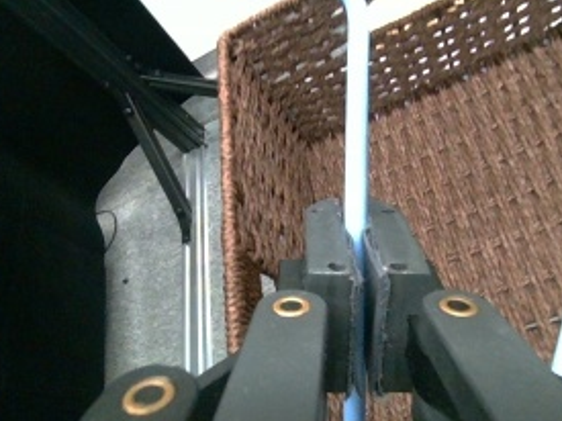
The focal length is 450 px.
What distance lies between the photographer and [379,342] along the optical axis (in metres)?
0.081

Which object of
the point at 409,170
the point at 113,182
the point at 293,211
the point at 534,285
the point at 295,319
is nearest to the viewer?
the point at 295,319

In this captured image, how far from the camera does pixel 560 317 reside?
0.731 feet

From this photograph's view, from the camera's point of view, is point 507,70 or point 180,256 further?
point 180,256

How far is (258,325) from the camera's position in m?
0.068

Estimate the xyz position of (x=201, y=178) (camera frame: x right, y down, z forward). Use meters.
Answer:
(-0.232, -0.093, 1.320)

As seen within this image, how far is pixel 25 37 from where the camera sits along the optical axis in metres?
1.012

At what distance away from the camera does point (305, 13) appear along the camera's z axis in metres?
0.269

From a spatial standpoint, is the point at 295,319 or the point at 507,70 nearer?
the point at 295,319

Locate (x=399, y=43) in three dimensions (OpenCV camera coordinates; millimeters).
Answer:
(80, -112, 294)

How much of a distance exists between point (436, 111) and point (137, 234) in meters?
1.172

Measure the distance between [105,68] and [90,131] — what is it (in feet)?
0.678

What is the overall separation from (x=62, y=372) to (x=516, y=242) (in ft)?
3.451

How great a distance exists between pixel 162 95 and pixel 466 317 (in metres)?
1.305

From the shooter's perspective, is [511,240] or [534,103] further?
[534,103]

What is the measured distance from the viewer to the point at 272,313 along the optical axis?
71 mm

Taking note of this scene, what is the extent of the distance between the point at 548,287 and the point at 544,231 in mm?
33

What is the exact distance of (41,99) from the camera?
110.5cm

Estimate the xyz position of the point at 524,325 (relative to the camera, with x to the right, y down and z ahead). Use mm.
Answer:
(131, 62, 230)

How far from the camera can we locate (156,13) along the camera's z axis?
1.162 meters

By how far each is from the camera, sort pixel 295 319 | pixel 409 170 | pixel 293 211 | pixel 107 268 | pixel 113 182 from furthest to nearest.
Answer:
pixel 113 182
pixel 107 268
pixel 409 170
pixel 293 211
pixel 295 319

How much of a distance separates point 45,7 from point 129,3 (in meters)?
0.192

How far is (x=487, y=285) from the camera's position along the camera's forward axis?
0.249 m
